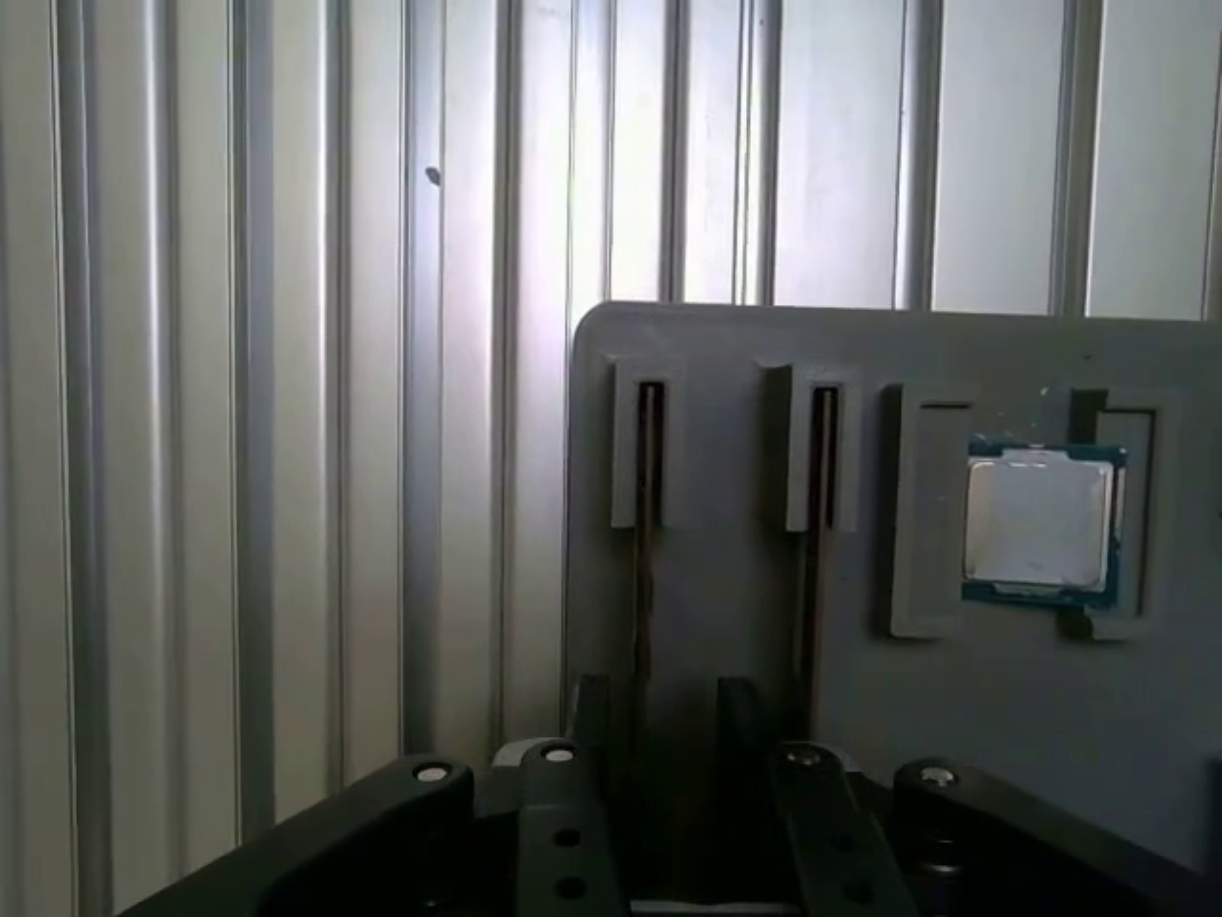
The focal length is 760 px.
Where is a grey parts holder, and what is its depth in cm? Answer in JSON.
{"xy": [812, 430], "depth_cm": 16.0}
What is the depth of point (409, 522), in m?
0.184
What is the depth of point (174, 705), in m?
0.185
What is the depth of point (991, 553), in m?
0.174
